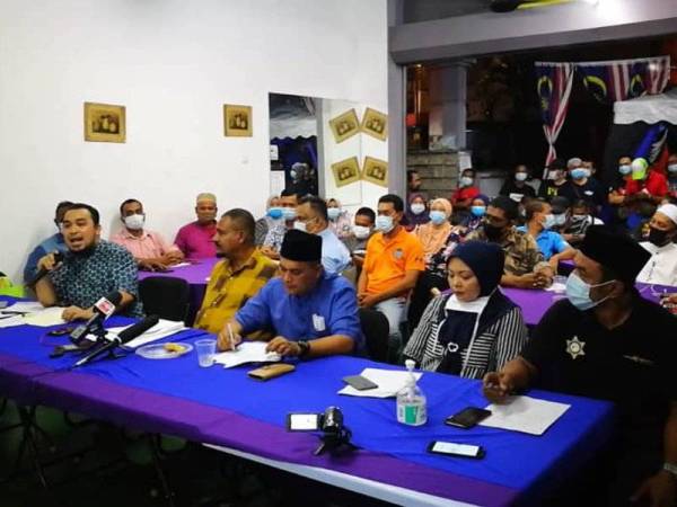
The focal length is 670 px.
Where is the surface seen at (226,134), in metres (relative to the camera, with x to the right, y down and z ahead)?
(-1.11, -1.18, 6.62)

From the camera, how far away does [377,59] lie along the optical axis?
816cm

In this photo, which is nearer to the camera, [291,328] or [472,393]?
[472,393]

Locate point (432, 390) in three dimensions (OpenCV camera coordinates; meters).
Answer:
(0.31, 0.45, 2.19)

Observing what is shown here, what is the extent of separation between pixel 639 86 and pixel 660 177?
1668mm

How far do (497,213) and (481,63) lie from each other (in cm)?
866

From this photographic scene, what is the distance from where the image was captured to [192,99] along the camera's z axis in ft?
20.7

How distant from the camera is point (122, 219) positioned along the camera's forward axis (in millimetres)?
5723

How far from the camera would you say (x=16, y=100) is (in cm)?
505

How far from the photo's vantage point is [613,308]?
2.25 metres

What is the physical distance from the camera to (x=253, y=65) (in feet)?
22.4

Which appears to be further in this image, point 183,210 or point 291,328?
point 183,210

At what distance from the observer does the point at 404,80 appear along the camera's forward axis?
9.40 m

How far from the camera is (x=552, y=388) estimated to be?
2.35 meters

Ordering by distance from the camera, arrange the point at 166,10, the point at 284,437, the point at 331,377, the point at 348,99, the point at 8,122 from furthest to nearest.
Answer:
the point at 348,99 > the point at 166,10 > the point at 8,122 > the point at 331,377 > the point at 284,437

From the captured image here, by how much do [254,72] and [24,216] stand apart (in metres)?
2.79

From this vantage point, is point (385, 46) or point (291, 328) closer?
point (291, 328)

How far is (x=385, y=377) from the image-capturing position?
232 centimetres

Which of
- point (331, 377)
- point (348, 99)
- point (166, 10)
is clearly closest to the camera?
point (331, 377)

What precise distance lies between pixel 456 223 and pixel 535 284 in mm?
3386

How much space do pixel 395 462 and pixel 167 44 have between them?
17.4 ft

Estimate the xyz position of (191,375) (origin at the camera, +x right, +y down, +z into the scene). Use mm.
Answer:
(-538, 447, 2439)

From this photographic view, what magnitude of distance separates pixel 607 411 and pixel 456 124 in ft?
30.8
